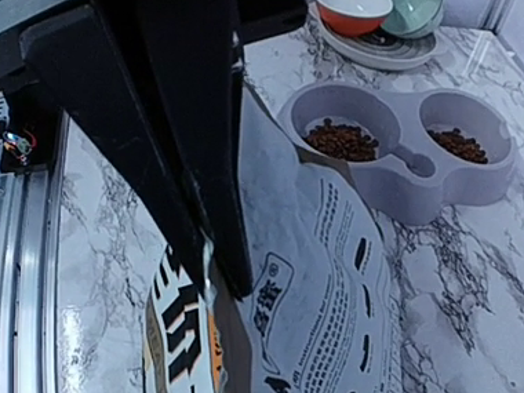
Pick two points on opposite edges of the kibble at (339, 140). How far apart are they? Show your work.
Real span ≈ 7.8 cm
Edges: (310, 132), (375, 150)
Span in pixels = √((375 − 310)² + (150 − 132)²) = 67 px
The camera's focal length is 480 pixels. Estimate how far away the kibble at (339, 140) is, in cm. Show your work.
Distance from the camera = focal length × real span ÷ span in pixels = 480 × 7.8 ÷ 67 = 55.9 cm
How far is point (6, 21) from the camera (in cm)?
8.1
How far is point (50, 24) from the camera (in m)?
0.083
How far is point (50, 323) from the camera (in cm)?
40.7
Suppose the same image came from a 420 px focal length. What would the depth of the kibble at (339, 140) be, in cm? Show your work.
Distance from the camera = focal length × real span ÷ span in pixels = 420 × 7.8 ÷ 67 = 48.9 cm
